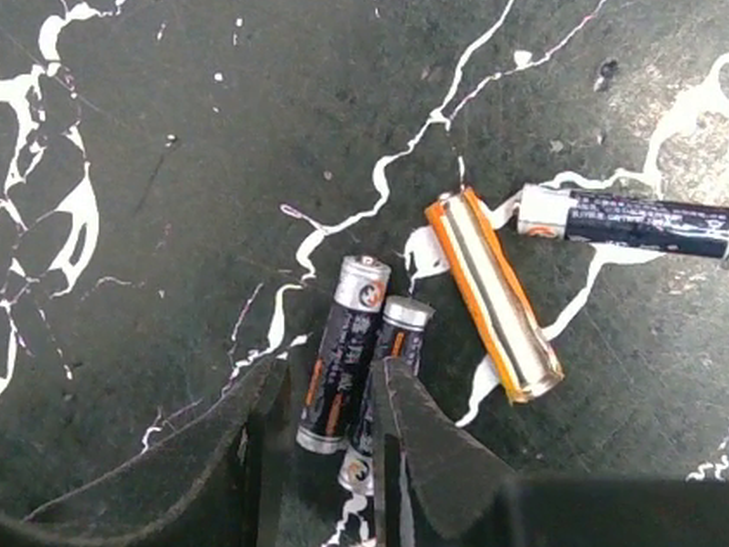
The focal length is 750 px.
(1) So how far away from us is pixel column 367, row 291 in this picture? Report lengths in centimeters.
Solution: 15.5 cm
(2) Depth of pixel column 490, row 0 from the viewer? Report lengths in centimeters.
Solution: 14.8 cm
(3) Compare the depth of pixel column 257, row 539 and pixel column 665, row 371. Which is farther?
Solution: pixel column 665, row 371
